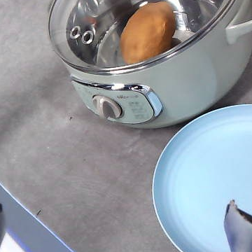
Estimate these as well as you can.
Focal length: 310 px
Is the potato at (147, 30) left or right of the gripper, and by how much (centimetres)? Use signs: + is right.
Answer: 4.0
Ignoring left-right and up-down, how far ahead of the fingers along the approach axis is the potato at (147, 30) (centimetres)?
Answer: 30.7
